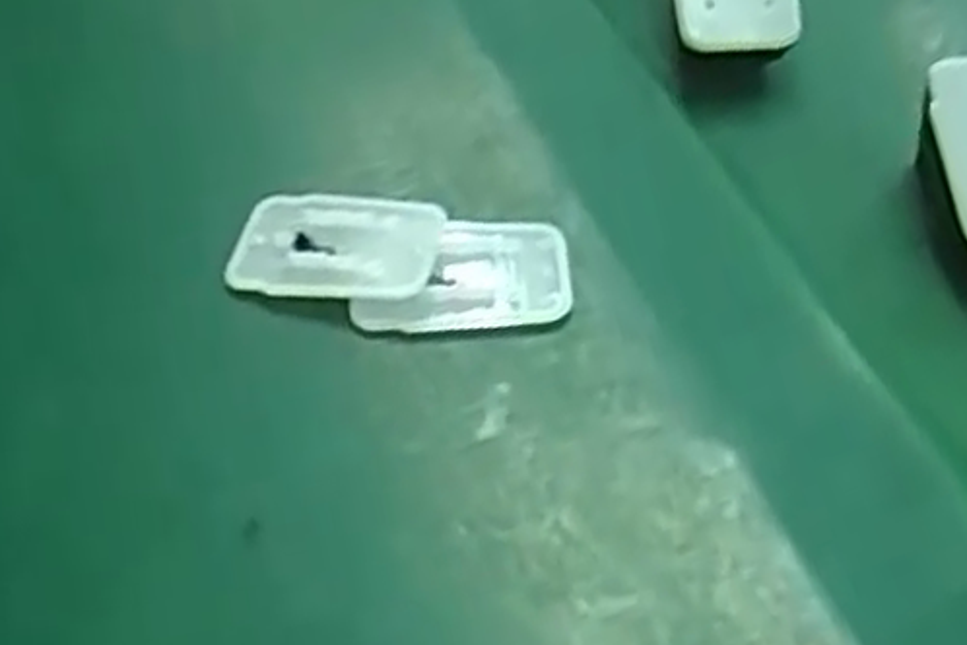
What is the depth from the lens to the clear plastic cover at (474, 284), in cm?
43.0
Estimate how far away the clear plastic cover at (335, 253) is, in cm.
44.2
